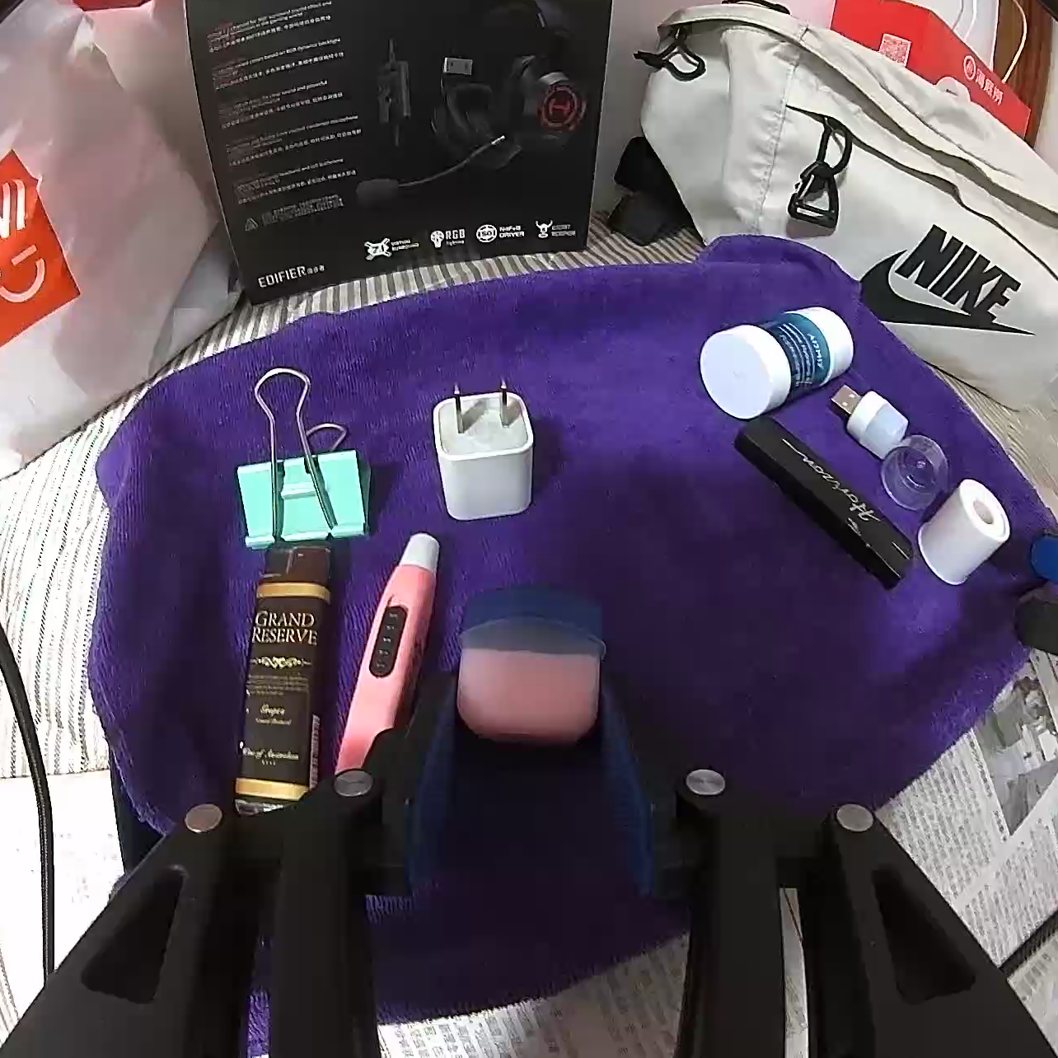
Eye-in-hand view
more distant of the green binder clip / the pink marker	the green binder clip
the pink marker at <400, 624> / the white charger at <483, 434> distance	6 centimeters
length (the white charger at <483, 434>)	4 centimeters
